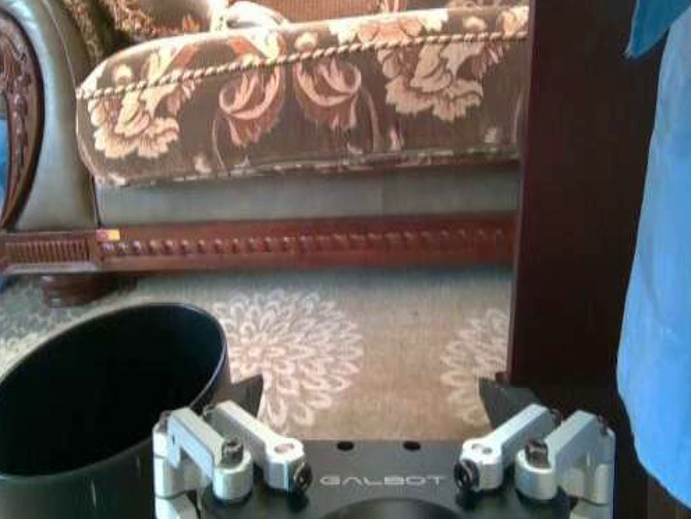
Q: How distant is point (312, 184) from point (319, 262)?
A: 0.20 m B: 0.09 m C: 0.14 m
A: C
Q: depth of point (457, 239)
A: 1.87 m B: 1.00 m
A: B
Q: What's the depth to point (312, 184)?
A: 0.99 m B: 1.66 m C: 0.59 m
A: A
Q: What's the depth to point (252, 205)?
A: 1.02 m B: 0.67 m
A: A
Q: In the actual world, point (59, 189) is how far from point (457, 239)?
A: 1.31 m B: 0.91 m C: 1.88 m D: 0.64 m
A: B
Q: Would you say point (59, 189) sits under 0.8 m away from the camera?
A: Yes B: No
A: B
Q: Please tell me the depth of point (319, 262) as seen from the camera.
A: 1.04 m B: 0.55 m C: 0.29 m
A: A
